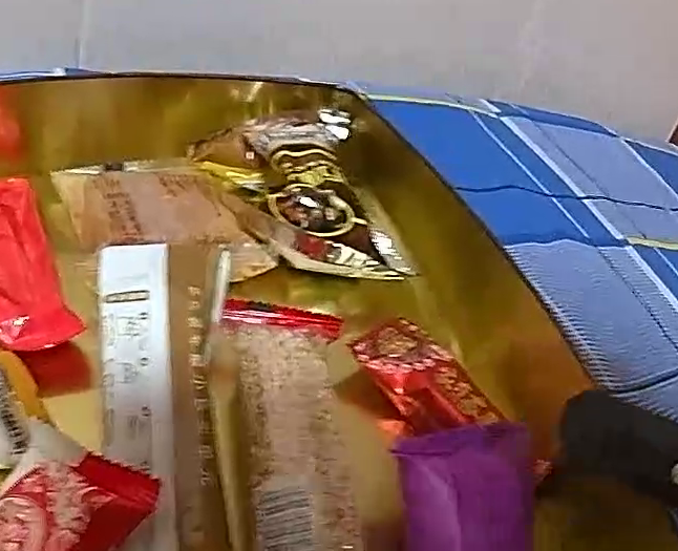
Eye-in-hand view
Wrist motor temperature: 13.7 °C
Input: Range to the long gold-and-white bar near (170, 513) (inches)? Round it.
Output: It's roughly 6 inches from the lens.
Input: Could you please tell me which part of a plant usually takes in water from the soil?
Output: The roots usually take in water from the soil.
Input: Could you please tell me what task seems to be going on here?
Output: The robot or hand-held gripper seems to be reaching for wrapped snacks in a gold-coloured container.
Input: Depth of the point at (468, 358) from the viewer (inches)? Round it.
Output: About 10 inches from the camera.
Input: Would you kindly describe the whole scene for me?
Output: A shiny gold-coloured container holds an assortment of individually wrapped items in red, purple, brown, white and clear packaging. Blue and white checked material lies along the container's right side, and a plain pale surface is behind it. A dark object, probably part of the gripper, shows at the right edge.
Input: From this vantage point, how far off is the point at (637, 362) (inches)? Round it.
Output: 13 inches or so.
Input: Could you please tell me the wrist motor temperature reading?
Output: The wrist motor temperature is 13.7 °C.
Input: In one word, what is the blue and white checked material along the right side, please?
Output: Fabric
Input: Which of these two is further from the camera: the purple snack packet near (470, 513), the red packet near (433, 377)?
Output: The more distant is the red packet.
